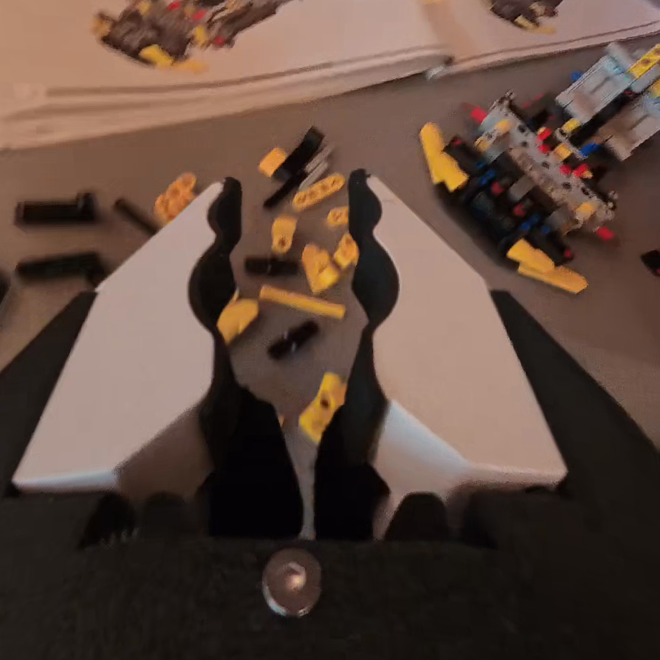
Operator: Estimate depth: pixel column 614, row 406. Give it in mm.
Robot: Approximately 79 mm.
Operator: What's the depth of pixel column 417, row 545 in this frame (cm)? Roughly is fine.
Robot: Around 6 cm.
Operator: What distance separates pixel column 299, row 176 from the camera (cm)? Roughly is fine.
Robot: Estimated at 24 cm.
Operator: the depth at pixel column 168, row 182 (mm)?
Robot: Roughly 219 mm.
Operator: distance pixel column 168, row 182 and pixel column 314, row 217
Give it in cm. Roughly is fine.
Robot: My estimate is 7 cm.
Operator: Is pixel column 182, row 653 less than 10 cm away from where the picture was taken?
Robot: yes
